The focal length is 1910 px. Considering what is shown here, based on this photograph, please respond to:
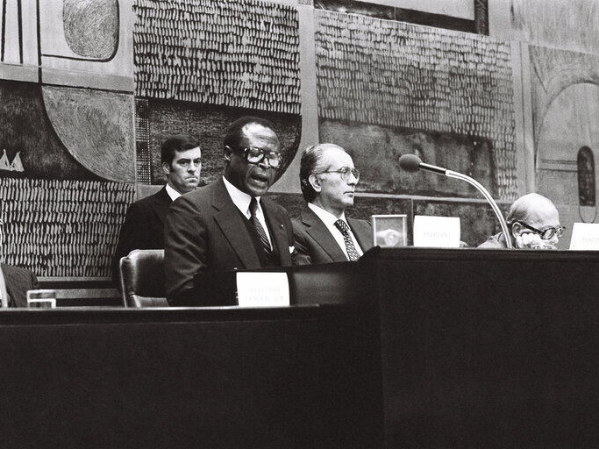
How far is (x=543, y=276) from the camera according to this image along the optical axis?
196 inches

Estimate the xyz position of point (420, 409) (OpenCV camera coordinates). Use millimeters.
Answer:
(287, 440, 4526)

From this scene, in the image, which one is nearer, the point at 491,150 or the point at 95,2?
the point at 95,2

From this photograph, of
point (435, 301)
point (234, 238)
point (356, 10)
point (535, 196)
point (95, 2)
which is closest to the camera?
point (435, 301)

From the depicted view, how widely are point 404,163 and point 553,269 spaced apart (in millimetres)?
1773

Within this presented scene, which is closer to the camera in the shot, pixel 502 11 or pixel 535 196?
pixel 535 196

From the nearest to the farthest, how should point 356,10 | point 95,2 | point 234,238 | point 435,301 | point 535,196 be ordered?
1. point 435,301
2. point 234,238
3. point 535,196
4. point 95,2
5. point 356,10

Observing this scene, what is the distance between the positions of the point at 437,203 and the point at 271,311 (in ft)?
23.8

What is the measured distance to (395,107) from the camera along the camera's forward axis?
472 inches

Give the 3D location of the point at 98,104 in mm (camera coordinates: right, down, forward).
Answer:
(-1019, -607, 9684)

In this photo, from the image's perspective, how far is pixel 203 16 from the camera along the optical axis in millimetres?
10471

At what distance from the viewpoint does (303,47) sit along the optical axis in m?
11.3

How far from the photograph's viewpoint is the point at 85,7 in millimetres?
9755

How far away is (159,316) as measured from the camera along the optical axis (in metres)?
4.60

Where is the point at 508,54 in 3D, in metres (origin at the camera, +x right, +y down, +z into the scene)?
(1.42, -1.16, 12.99)

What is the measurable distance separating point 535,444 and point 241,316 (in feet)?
2.66

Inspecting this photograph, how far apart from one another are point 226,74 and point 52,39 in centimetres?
137

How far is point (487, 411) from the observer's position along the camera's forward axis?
185 inches

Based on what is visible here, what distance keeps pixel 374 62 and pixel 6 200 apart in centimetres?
344

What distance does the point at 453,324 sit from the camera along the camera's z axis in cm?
469

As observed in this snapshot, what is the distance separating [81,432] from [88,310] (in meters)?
0.29

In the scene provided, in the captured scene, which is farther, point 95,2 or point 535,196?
point 95,2

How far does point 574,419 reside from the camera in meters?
4.94
